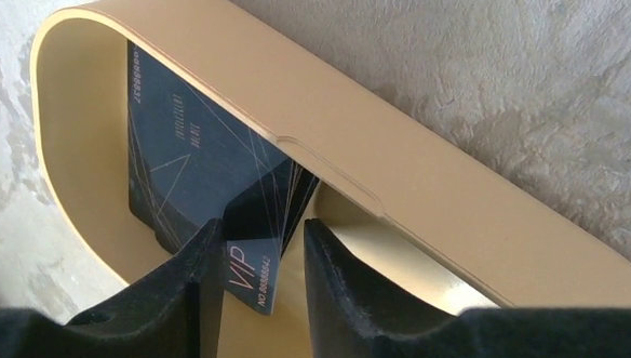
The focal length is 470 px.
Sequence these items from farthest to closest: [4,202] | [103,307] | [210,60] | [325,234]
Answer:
1. [4,202]
2. [325,234]
3. [210,60]
4. [103,307]

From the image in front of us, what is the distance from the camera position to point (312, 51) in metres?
0.132

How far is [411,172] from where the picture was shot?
0.102m

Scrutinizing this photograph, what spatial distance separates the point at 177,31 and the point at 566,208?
0.334 feet

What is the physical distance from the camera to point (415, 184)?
10.0cm

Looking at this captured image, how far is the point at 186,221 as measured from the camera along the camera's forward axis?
159mm

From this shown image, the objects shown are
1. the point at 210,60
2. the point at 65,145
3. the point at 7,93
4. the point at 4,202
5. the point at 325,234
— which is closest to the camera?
the point at 210,60

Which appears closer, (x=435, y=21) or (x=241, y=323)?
(x=435, y=21)

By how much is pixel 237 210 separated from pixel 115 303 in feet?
0.213

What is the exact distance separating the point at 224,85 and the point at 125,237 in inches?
3.94

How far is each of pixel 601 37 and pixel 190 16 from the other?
0.296 ft

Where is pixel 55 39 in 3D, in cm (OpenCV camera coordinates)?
(-7.1, -3.8, 12.2)

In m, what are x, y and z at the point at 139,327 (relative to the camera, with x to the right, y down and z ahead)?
(-0.025, 0.021, 0.064)

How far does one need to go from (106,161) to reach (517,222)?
139mm

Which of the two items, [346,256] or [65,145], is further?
[65,145]

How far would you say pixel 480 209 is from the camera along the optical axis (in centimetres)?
10.2

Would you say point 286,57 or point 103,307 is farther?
point 286,57

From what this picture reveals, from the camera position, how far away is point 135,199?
0.173 m

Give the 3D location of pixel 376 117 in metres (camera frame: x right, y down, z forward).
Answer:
(0.014, -0.014, 0.112)

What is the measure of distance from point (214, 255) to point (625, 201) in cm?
9.3

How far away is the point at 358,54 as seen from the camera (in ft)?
0.411

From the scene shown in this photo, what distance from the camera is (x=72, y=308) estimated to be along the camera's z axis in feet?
1.147

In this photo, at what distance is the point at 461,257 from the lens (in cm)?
8.9
